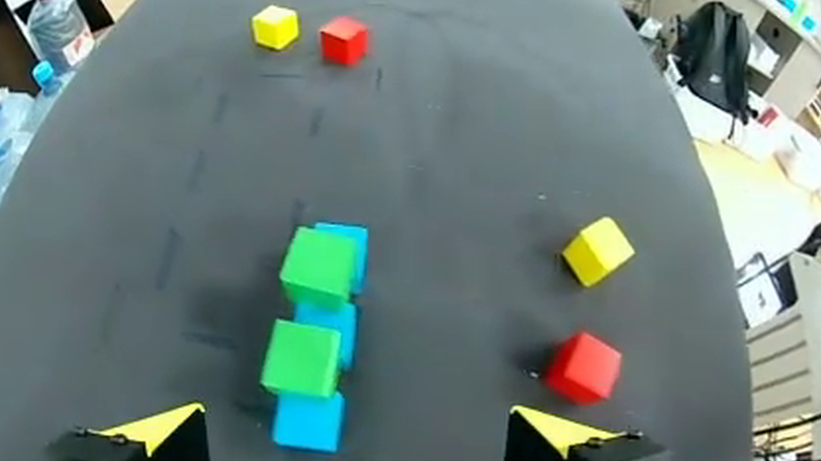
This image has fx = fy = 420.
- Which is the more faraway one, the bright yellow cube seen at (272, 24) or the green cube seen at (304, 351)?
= bright yellow cube
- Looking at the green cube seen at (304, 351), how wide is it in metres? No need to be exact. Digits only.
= 0.03
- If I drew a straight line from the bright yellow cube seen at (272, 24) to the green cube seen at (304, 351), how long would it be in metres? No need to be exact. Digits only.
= 0.30
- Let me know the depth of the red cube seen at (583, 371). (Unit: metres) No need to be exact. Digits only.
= 0.20
